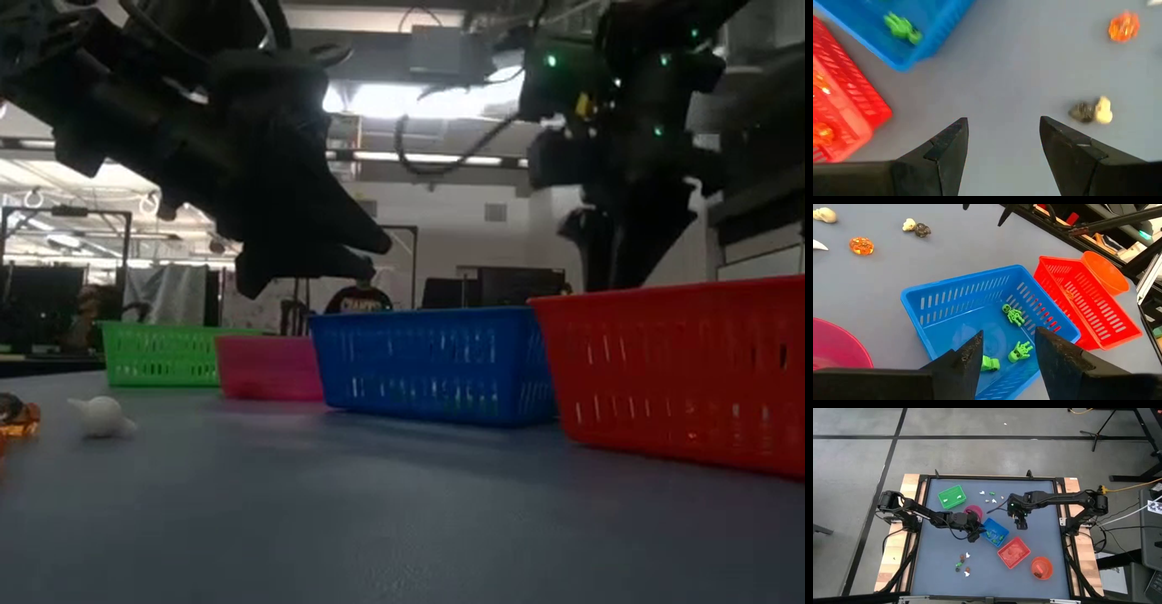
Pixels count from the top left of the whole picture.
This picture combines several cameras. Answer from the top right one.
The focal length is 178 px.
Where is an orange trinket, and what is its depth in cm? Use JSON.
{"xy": [1123, 26], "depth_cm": 16.0}
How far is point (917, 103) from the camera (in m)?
0.185
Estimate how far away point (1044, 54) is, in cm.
17.3
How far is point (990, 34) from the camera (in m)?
0.174
